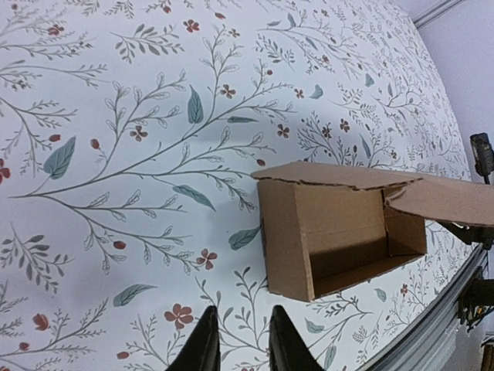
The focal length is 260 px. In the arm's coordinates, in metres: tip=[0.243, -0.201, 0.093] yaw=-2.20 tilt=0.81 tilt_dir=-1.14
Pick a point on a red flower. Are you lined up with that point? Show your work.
Red flower: at (181, 314)
Where the gripper would land if lowered vertically: (185, 285)
Offset right in the picture ~ -0.003 m
Offset up in the picture ~ -0.022 m
Picture right, in the arm's axes = (cos(yaw), sin(yaw)) = (cos(-2.20), sin(-2.20)) = (-0.589, -0.808)
Picture up, in the arm's axes = (-sin(yaw), cos(yaw)) = (0.808, -0.589)
Move = offset right * picture right + offset up * picture up = -0.003 * (-0.589, -0.808) + (-0.022) * (0.808, -0.589) = (-0.016, 0.015) m
New position = tip + move = (0.243, -0.201) + (-0.016, 0.015) = (0.227, -0.186) m
Distance to move = sqrt((-0.016)**2 + 0.015**2) = 0.022 m
Lined up (within 0.02 m)? 0.022 >= 0.02, so no
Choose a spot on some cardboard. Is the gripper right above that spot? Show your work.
Cardboard: at (342, 224)
Where the gripper would land if lowered vertically: (185, 285)
Offset right in the picture ~ 0.155 m
Offset up in the picture ~ 0.047 m
Picture right, in the arm's axes = (cos(yaw), sin(yaw)) = (cos(-2.20), sin(-2.20)) = (-0.589, -0.808)
Picture up, in the arm's axes = (-sin(yaw), cos(yaw)) = (0.808, -0.589)
Move = offset right * picture right + offset up * picture up = 0.155 * (-0.589, -0.808) + 0.047 * (0.808, -0.589) = (-0.053, -0.153) m
New position = tip + move = (0.243, -0.201) + (-0.053, -0.153) = (0.190, -0.354) m
Distance to move = sqrt((-0.053)**2 + (-0.153)**2) = 0.162 m
Lined up (within 0.02 m)? 0.162 >= 0.02, so no
